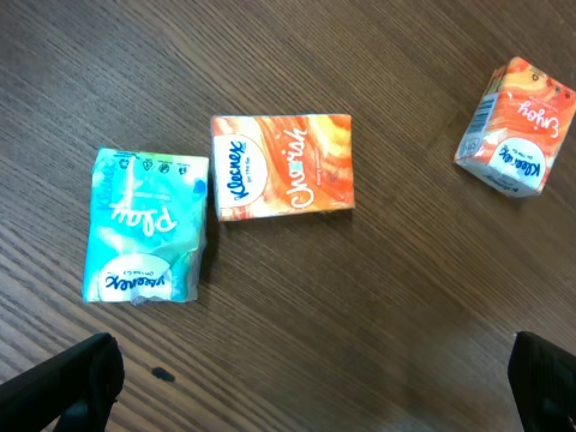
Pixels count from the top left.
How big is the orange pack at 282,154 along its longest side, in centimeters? It comes to about 7.0 cm.
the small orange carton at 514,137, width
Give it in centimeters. It's about 5.6 cm across.
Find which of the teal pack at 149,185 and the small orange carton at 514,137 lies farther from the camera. My answer is the small orange carton.
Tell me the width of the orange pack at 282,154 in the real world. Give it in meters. Around 0.049 m across.
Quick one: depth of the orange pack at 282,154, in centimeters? The camera is 19.6 cm from the orange pack at 282,154.
